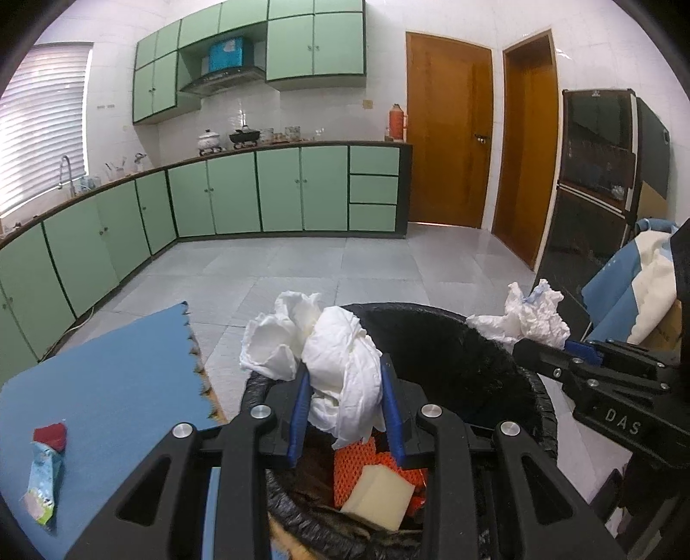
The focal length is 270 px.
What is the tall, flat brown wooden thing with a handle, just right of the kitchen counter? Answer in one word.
Door

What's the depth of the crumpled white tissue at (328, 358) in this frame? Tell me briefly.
Approximately 4.1 in.

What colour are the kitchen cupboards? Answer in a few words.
Light green

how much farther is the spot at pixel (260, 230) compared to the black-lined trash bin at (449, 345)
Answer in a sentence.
Depth difference is 67.0 in.

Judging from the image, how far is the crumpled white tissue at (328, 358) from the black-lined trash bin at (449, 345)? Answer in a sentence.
I'd say 11.8 in.

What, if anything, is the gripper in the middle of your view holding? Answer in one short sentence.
It is holding a crumpled white tissue or cloth.

